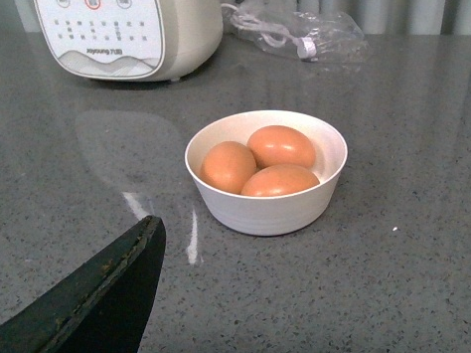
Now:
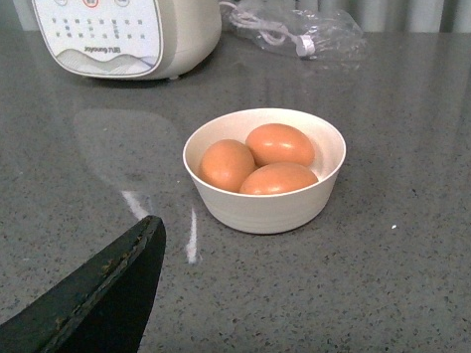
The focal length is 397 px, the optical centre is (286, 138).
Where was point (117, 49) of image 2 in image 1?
[119, 51]
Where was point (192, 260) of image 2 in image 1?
[193, 261]
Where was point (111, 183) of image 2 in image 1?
[113, 184]
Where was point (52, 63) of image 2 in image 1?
[54, 64]
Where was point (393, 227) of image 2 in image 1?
[395, 229]
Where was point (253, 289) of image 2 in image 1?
[255, 291]
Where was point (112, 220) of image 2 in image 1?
[114, 221]
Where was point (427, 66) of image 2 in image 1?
[428, 68]
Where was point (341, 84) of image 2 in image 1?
[342, 86]
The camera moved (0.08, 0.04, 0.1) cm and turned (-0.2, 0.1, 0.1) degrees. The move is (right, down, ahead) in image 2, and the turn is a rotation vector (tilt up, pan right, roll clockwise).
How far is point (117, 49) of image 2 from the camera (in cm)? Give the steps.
Same point in image 1: (119, 51)
Lens distortion: small
With the camera's turn undone = (119, 51) rotated by (0.2, -0.1, -0.1) degrees = (118, 50)
Parallax in x = 118 − 117 = 1 px, too small to triangulate
Depth by eye ≈ 46.1 cm
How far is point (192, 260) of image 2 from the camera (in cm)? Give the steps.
Same point in image 1: (193, 261)
Lens distortion: small
With the camera's turn undone = (193, 261) rotated by (0.2, -0.1, -0.1) degrees = (193, 260)
Parallax in x = 193 − 192 = 1 px, too small to triangulate
Depth by eye ≈ 26.2 cm
